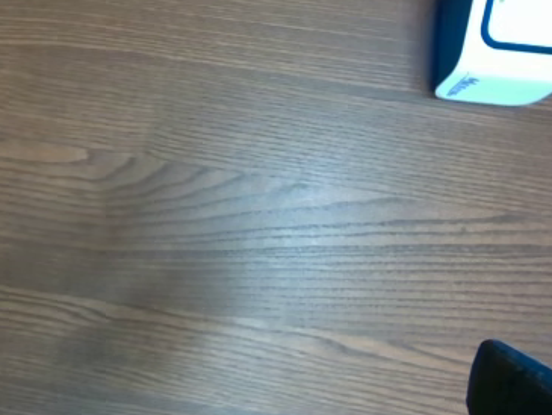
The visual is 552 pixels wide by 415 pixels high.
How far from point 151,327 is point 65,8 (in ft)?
0.938

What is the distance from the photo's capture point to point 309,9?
1.428ft

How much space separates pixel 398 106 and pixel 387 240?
11.5cm

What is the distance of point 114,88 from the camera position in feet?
1.330

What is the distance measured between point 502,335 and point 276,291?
0.193m

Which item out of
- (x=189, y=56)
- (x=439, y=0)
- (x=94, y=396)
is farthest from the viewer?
(x=439, y=0)

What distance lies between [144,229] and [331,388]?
0.665 ft

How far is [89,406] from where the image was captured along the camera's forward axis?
1.267 ft

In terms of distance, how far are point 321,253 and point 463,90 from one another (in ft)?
0.582

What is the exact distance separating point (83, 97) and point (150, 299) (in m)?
0.181

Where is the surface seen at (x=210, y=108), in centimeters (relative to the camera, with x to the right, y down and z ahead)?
(-5.7, -8.5, 41.7)

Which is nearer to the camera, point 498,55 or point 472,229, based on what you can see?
point 498,55

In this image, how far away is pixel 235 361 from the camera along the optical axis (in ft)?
1.333

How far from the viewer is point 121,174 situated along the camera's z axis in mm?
402

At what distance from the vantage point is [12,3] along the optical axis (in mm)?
397

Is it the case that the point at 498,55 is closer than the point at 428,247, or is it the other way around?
the point at 498,55

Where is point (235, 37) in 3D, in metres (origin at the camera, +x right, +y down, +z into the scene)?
(-0.036, -0.149, 0.424)

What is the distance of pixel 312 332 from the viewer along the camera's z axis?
41.7 centimetres

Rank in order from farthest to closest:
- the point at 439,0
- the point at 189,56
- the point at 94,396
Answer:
the point at 439,0, the point at 189,56, the point at 94,396

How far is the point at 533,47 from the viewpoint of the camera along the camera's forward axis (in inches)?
15.33

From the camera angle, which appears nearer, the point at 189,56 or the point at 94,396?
the point at 94,396

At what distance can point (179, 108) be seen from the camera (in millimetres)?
413

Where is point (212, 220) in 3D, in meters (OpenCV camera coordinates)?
(-0.054, 0.011, 0.411)
